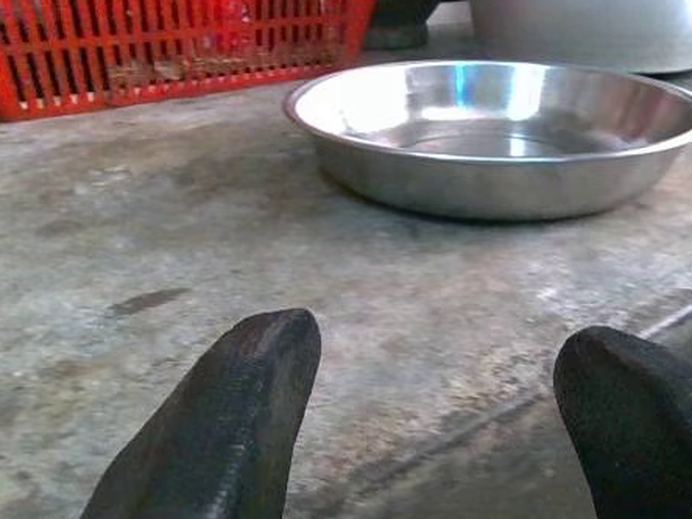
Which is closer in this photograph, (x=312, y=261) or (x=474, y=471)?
(x=474, y=471)

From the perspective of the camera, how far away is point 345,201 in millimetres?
251

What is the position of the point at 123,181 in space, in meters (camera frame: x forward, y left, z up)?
(0.285, 0.096, 0.034)

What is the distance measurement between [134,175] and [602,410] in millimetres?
251

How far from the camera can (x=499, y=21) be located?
466mm

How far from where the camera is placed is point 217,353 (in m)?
0.087

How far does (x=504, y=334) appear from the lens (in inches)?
6.34

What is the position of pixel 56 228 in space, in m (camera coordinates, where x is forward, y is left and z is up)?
(0.238, 0.104, 0.011)

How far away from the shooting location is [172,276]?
19.8 centimetres

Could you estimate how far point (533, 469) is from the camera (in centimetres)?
15.1

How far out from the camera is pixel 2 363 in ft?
0.523

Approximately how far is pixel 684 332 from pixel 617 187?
6.8 cm

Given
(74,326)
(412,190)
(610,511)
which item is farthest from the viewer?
(412,190)

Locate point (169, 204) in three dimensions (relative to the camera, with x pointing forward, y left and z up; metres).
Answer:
(0.256, 0.069, 0.021)

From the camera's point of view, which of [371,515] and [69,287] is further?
[69,287]

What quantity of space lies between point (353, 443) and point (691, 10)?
0.425 m

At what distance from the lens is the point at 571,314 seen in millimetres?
168

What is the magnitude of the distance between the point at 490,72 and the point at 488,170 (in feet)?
0.460

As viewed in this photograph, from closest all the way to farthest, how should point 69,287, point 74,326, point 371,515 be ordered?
point 371,515 < point 74,326 < point 69,287

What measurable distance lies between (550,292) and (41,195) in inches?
8.21

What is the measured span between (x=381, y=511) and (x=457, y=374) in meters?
0.037

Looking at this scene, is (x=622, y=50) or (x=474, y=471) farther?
(x=622, y=50)

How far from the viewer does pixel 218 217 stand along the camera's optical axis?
0.791 feet
